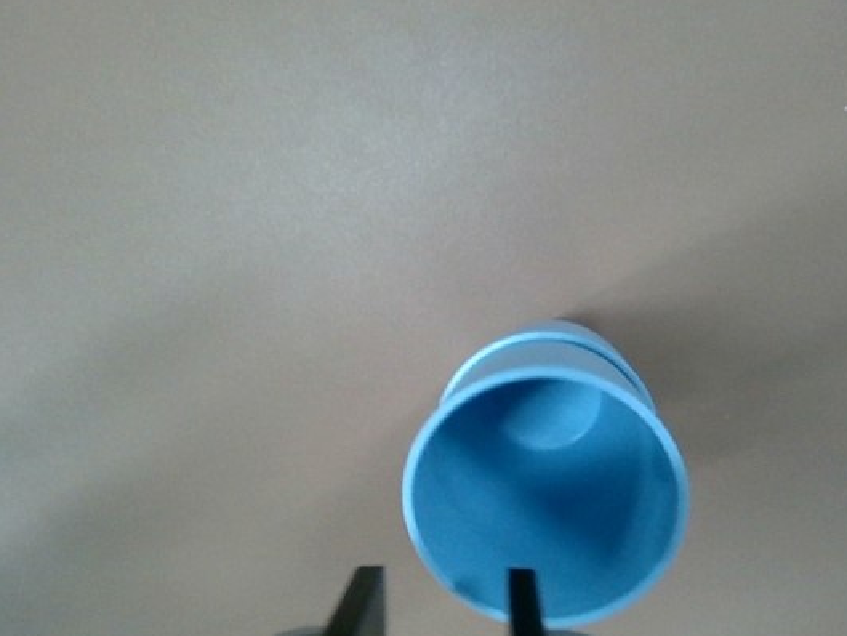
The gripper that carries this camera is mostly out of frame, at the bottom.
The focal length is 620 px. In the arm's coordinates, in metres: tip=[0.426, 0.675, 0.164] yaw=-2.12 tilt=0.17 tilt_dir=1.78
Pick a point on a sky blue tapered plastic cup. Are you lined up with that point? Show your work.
Sky blue tapered plastic cup: pixel (546, 466)
Where the gripper would land: (500, 434)
Gap right in the image ≈ 0.024 m
Gap up in the image ≈ -0.014 m
Image right, in the arm's axes = (cos(yaw), sin(yaw)) = (cos(-2.12), sin(-2.12)) = (-0.522, -0.853)
Image up, in the arm's axes = (-sin(yaw), cos(yaw)) = (0.853, -0.522)
Move = gap right × image right + gap up × image up = 0.024 × (-0.522, -0.853) + (-0.014) × (0.853, -0.522) = (-0.024, -0.013) m
Target = tip + move = (0.426, 0.675) + (-0.024, -0.013) = (0.402, 0.662) m
Length of the move = √((-0.024)² + (-0.013)²) = 0.027 m
Lined up (within 0.02 m)? 0.027 ≥ 0.02, so no
